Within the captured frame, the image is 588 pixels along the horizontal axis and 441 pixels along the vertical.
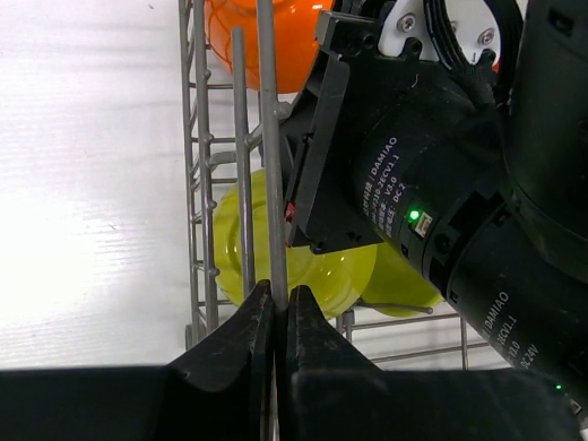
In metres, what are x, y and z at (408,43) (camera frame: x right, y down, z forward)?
(0.036, -0.056, 0.141)

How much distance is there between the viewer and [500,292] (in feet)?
0.36

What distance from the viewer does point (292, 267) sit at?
0.793ft

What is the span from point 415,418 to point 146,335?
0.33 meters

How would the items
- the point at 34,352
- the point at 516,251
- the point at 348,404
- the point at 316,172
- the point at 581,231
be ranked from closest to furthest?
the point at 348,404 < the point at 581,231 < the point at 516,251 < the point at 316,172 < the point at 34,352

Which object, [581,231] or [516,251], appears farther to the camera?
[516,251]

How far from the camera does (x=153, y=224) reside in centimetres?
33.3

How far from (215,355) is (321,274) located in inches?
6.52

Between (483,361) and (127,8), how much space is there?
41.9 centimetres

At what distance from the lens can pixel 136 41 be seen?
13.38 inches

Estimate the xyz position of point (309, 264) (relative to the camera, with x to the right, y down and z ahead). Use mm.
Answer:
(9, 24, 245)

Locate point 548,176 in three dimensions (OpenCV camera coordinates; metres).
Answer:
(0.050, -0.009, 0.086)

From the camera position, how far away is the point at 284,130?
8.46 inches

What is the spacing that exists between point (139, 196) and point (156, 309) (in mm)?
85

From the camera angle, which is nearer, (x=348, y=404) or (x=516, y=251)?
(x=348, y=404)

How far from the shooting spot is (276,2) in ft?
0.82

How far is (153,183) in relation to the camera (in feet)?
1.10

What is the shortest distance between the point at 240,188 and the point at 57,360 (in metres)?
0.24

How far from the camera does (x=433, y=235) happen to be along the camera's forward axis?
12.5cm

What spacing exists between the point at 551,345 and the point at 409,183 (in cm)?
5.8

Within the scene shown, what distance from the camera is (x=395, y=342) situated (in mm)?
375

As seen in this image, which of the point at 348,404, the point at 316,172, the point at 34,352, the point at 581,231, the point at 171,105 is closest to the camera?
the point at 348,404

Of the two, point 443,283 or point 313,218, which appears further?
point 313,218
